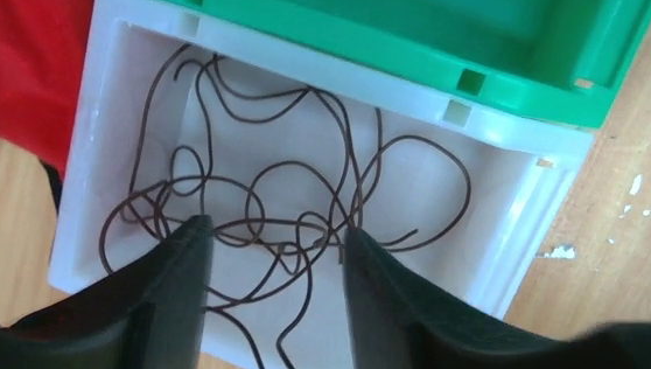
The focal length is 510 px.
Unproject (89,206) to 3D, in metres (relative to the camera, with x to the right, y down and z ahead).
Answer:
(-0.091, 0.008, 0.186)

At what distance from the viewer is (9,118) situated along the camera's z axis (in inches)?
8.72

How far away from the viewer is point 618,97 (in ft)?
0.72

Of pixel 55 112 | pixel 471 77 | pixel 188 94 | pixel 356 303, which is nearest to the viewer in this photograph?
pixel 356 303

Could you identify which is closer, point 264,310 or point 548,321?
point 264,310

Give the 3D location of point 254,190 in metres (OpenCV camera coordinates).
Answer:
(-0.036, 0.003, 0.250)

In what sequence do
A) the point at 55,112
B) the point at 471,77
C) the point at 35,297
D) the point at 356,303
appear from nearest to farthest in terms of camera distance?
the point at 356,303
the point at 471,77
the point at 55,112
the point at 35,297

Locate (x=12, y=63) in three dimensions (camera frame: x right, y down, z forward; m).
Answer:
(-0.130, -0.050, 0.195)

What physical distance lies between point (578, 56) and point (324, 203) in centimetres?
12.3

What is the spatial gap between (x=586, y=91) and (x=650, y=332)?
0.16m

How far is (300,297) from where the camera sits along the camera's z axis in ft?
0.75

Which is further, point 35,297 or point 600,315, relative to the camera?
point 35,297

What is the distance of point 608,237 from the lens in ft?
0.78

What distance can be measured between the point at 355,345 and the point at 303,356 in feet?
0.26

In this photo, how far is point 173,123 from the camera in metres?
0.24

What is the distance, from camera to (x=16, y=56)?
191mm

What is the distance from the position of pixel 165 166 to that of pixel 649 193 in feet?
0.72

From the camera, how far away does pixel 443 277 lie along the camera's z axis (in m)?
0.24

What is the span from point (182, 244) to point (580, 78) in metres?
0.14

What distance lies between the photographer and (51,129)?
0.21 metres

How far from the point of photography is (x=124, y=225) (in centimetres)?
21.7

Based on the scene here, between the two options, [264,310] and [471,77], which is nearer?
[471,77]

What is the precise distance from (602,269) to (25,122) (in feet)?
0.90
